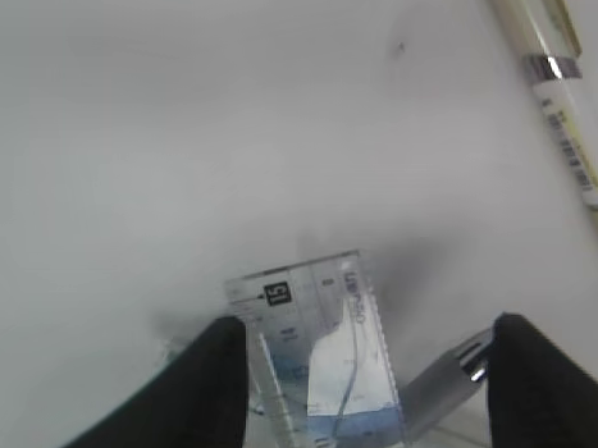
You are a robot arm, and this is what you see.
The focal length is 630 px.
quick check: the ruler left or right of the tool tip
left
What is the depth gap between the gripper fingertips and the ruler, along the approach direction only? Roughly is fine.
1 cm
